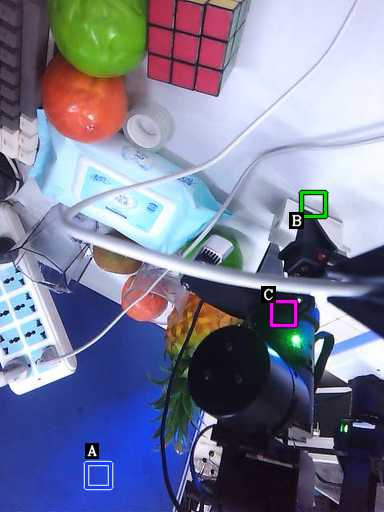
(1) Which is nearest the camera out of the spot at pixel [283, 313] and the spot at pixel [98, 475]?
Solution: The spot at pixel [283, 313] is the nearer one.
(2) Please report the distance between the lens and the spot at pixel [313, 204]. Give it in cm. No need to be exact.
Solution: 39 cm, roughly.
